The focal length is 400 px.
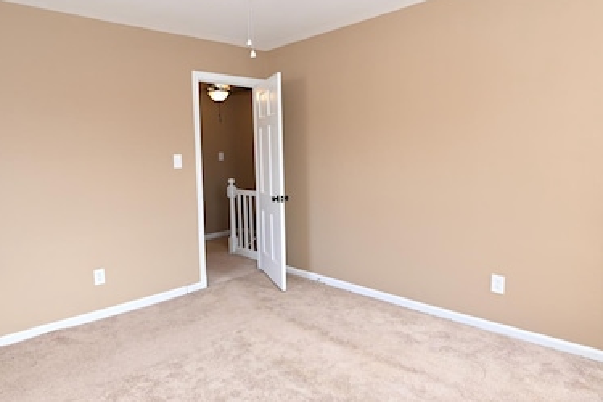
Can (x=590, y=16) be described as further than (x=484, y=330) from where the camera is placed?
No

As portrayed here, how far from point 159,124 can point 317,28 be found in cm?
169

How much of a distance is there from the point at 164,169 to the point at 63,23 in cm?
139

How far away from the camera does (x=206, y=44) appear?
12.4 ft

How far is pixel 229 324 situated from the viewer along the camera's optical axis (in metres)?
3.12

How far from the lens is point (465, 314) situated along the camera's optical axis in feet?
10.3

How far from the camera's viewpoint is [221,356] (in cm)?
264

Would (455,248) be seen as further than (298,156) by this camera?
No

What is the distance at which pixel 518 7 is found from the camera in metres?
2.67

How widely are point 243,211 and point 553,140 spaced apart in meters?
3.57

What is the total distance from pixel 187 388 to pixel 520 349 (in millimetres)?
2100

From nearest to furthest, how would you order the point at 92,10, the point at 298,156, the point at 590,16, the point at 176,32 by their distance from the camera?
the point at 590,16
the point at 92,10
the point at 176,32
the point at 298,156

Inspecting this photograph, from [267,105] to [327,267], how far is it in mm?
1710

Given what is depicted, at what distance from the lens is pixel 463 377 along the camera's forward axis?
8.01 feet

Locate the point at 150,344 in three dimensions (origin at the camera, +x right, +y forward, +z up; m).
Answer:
(-1.07, 2.80, -1.00)

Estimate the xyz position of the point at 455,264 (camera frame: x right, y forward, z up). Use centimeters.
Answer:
(114, 316, -47)

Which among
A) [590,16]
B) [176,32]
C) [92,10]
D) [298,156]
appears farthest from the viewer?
[298,156]

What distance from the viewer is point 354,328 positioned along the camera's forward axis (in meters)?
3.07

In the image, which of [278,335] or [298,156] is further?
[298,156]

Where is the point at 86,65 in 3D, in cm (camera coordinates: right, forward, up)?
(-171, 301, 107)

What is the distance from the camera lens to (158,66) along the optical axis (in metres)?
3.45

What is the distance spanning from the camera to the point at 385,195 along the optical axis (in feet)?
11.5

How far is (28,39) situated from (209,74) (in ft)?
5.00
